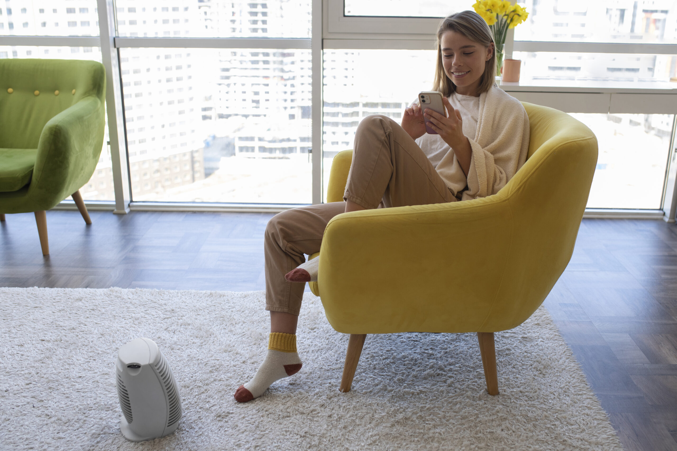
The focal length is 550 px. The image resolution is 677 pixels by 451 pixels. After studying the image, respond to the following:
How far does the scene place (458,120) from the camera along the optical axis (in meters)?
1.47

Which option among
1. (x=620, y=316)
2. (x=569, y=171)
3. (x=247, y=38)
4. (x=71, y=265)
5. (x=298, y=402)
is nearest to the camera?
(x=569, y=171)

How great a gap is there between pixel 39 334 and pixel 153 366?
784 mm

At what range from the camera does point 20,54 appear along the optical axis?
116 inches

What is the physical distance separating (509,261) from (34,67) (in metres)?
2.57

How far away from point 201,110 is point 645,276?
2284 millimetres

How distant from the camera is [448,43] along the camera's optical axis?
1.59 metres

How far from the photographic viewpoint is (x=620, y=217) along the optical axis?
300 centimetres

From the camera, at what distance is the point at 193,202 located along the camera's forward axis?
124 inches

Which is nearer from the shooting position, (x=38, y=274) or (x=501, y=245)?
(x=501, y=245)

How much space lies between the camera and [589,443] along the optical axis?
1.32 m

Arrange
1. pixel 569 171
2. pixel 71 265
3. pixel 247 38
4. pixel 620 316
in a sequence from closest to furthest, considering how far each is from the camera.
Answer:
pixel 569 171 < pixel 620 316 < pixel 71 265 < pixel 247 38

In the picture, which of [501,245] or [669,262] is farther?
[669,262]

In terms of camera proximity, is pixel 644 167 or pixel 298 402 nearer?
pixel 298 402

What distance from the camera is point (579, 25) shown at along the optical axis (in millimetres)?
2791

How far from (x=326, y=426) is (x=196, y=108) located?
6.90 feet

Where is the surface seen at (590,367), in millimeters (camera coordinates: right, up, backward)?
(750, -421, -1641)

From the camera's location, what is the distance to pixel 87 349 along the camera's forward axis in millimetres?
1705

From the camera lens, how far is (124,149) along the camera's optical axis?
305 centimetres

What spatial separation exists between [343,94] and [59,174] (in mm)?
1429

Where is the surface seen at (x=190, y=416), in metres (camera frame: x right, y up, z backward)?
(-0.38, -0.49, -1.42)

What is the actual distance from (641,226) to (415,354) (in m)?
1.84

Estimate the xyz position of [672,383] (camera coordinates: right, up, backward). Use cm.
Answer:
(95, -45, -157)
